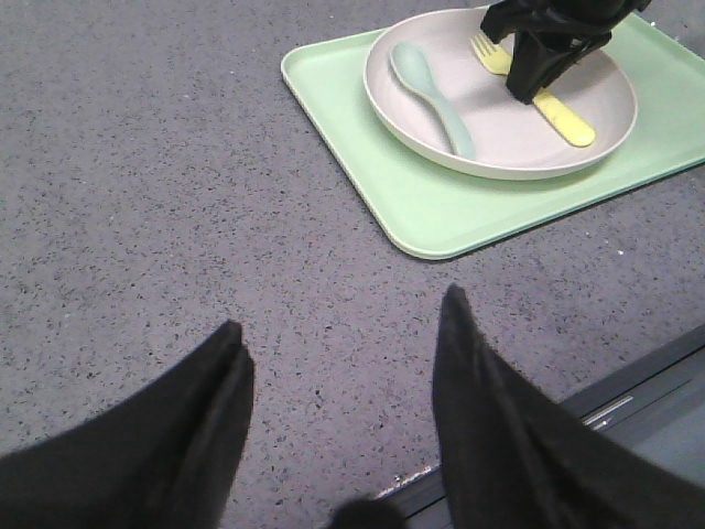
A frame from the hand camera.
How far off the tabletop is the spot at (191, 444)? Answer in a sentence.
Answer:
Its height is 0.203 meters.
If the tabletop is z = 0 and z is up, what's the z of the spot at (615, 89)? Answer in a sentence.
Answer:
Its height is 0.021 meters.
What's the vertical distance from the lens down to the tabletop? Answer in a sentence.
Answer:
The camera is at 0.287 meters.
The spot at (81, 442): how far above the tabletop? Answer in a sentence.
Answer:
Its height is 0.215 meters.
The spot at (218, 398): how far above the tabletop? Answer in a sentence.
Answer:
It's 0.197 meters up.
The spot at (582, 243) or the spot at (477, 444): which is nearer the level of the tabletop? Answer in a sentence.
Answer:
It's the spot at (582, 243).
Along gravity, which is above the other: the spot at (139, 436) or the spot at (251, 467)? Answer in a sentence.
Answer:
The spot at (139, 436) is higher.
